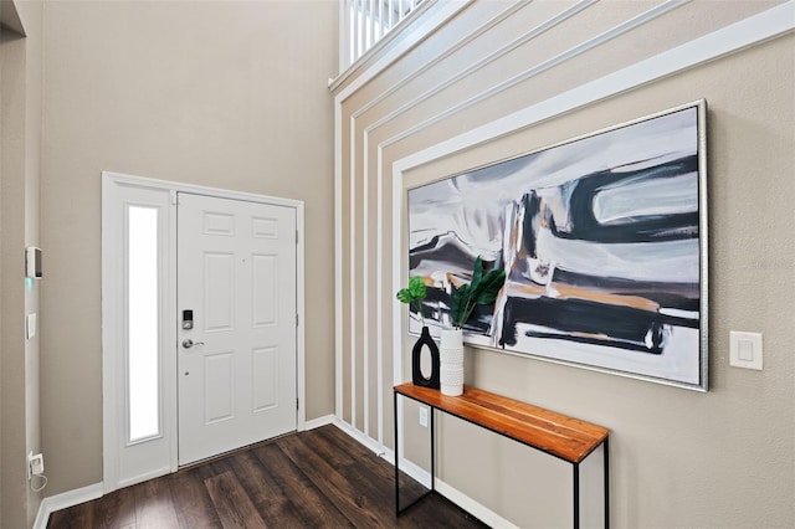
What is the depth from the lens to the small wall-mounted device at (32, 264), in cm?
177.2
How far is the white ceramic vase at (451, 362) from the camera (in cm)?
191.5
